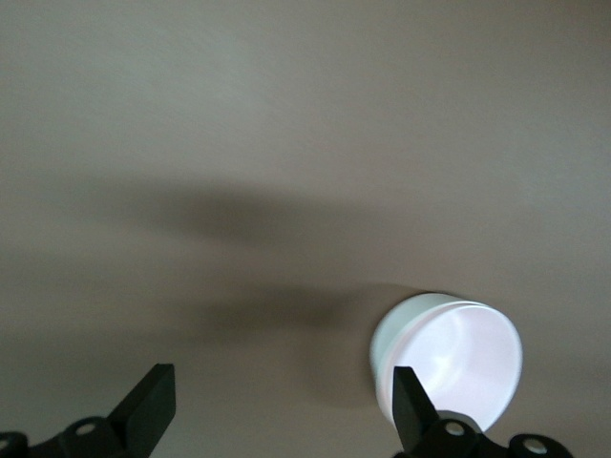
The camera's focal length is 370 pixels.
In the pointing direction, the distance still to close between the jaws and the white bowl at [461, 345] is 0.15 m.
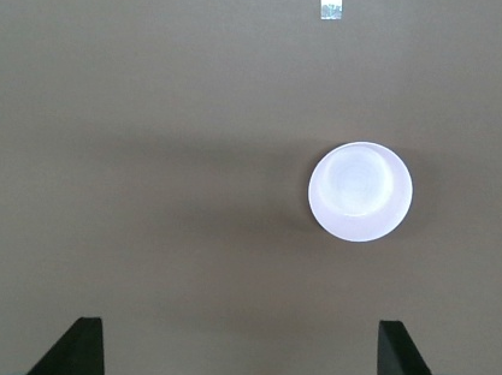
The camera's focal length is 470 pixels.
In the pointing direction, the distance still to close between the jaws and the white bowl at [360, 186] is 0.42 m.
